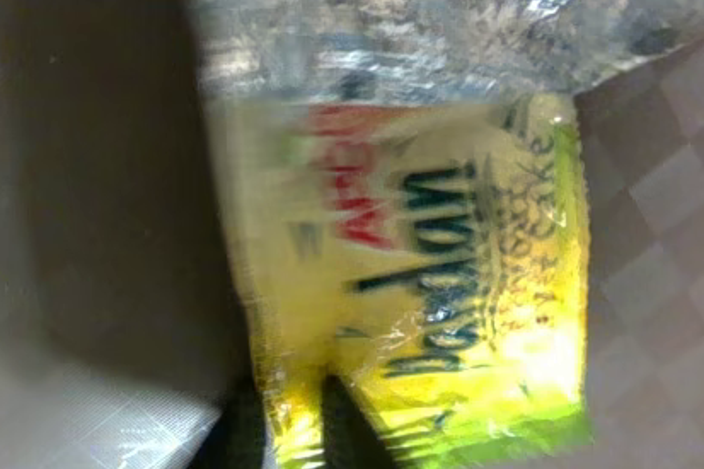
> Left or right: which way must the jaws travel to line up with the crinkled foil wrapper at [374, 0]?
The answer is right.
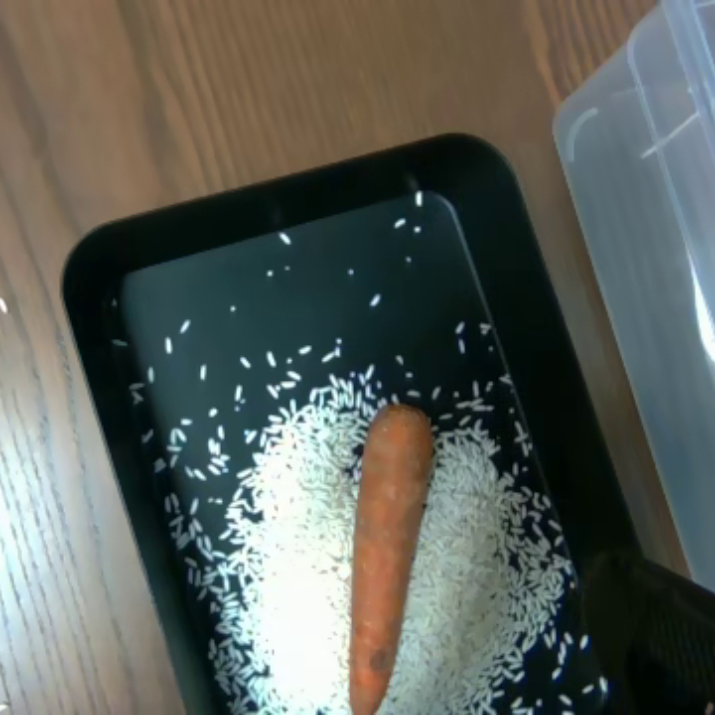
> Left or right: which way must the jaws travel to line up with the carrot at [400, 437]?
The answer is right.
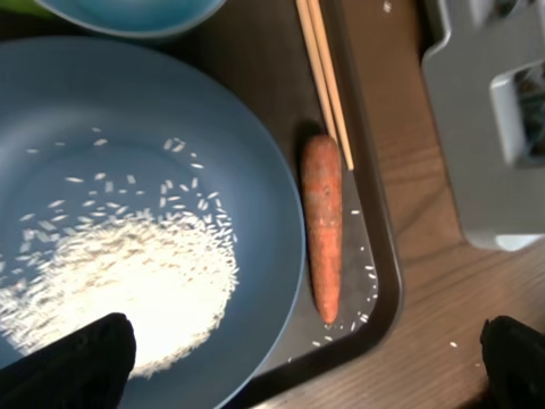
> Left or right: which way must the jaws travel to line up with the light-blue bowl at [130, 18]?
The answer is left.
